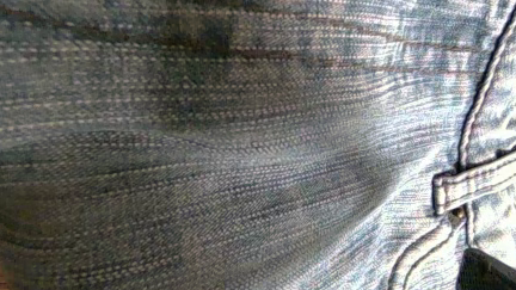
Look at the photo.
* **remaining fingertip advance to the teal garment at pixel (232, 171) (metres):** 0.006
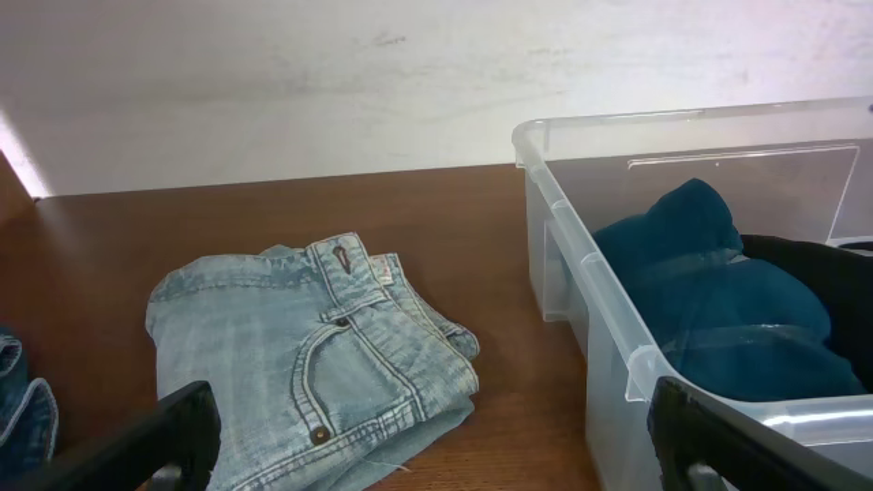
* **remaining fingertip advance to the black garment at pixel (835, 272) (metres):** 0.181
